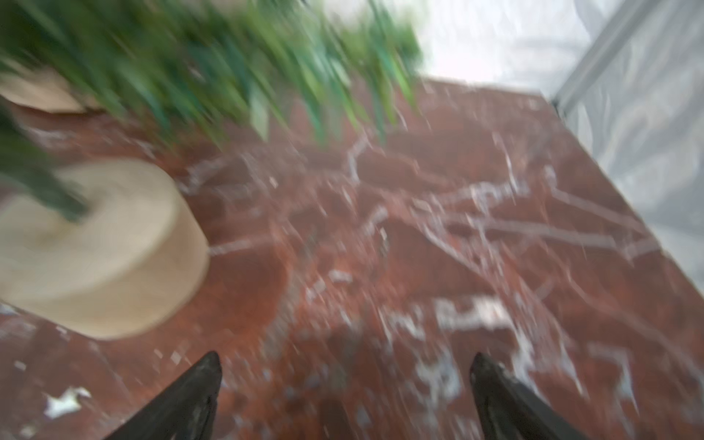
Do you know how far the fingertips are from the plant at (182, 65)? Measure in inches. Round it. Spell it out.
four inches
